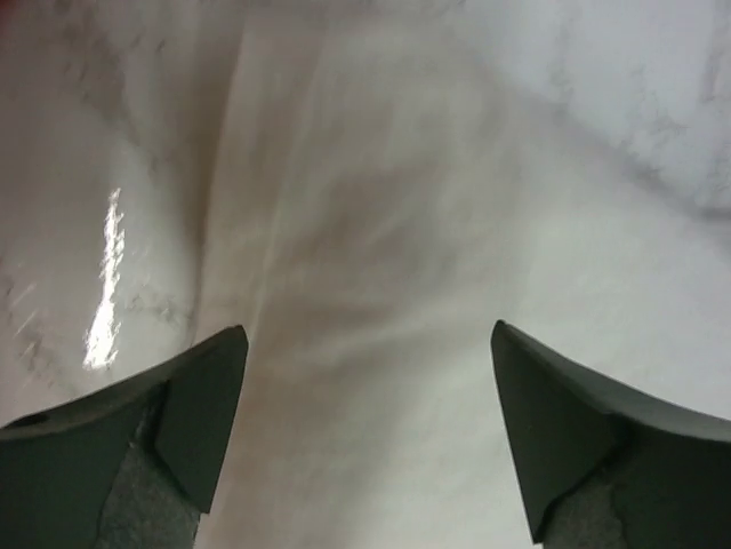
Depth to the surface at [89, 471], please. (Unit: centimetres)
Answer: 6.6 cm
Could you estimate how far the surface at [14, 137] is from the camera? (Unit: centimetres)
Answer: 14.4 cm
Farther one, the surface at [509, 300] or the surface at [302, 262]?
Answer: the surface at [509, 300]
